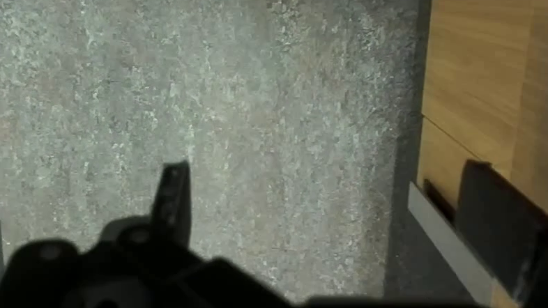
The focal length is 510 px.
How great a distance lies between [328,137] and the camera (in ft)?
3.017

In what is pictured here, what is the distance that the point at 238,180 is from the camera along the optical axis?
0.937 m

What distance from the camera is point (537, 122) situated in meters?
0.504

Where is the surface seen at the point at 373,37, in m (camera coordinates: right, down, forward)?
(0.165, -0.197, 0.867)

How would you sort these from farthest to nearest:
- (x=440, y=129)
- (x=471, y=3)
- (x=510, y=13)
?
(x=440, y=129) > (x=471, y=3) > (x=510, y=13)

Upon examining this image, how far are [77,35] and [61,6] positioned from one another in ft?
0.177

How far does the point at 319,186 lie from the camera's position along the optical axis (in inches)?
37.35

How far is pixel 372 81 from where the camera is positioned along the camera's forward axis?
89.1 centimetres

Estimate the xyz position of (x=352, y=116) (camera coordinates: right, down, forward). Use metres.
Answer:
(0.135, -0.066, 0.910)

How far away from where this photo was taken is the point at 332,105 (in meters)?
0.901

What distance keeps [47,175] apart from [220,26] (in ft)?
1.391

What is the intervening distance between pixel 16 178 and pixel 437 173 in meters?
0.726

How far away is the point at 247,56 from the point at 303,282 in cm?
44.8

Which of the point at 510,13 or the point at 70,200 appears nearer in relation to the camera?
the point at 510,13

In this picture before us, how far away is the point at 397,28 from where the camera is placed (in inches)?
34.05

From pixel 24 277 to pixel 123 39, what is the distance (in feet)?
2.642

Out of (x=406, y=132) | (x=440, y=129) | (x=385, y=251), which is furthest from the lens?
(x=385, y=251)

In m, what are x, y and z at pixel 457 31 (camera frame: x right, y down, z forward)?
(0.234, -0.160, 0.677)

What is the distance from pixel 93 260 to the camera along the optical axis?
113 mm

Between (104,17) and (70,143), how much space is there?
238 millimetres

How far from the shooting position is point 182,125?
0.899 meters

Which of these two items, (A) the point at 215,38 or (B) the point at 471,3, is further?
(A) the point at 215,38

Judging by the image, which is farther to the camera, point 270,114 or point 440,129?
point 270,114
